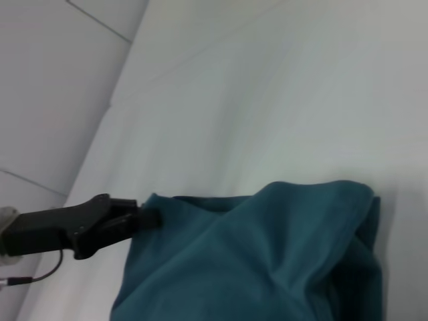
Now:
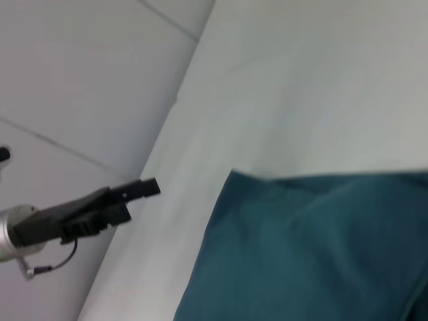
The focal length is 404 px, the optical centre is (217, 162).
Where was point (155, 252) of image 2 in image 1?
[85, 271]
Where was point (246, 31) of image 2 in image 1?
[178, 34]
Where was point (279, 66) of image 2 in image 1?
[211, 70]
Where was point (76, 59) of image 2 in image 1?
out of view
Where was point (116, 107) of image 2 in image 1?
[42, 114]
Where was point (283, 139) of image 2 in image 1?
[215, 147]
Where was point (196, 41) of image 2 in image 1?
[129, 44]
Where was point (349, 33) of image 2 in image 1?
[277, 37]
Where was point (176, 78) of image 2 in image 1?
[109, 83]
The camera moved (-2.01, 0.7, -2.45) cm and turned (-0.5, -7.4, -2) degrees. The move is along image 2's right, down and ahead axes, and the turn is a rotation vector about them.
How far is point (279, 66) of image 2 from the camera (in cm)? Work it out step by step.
Same point in image 1: (211, 70)
Lens distortion: small
With the camera's turn undone = (211, 70) rotated by (0.5, 7.4, 2) degrees = (267, 66)
Shift in x = 267 − 279 = -12 px
Pixels from centre = 267 − 217 = 50 px
Depth = (focal length × move right − pixels from centre × move ahead) / shift = (404 × (-2.01) − 50 × (-2.45)) / (-12) = (-812.04 − (-122.5)) / (-12) = -689.54 / (-12) = 57.5 cm
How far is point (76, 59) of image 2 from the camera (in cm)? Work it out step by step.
Same point in image 1: out of view, so can't triangulate
Depth by eye ≈ 90.7 cm
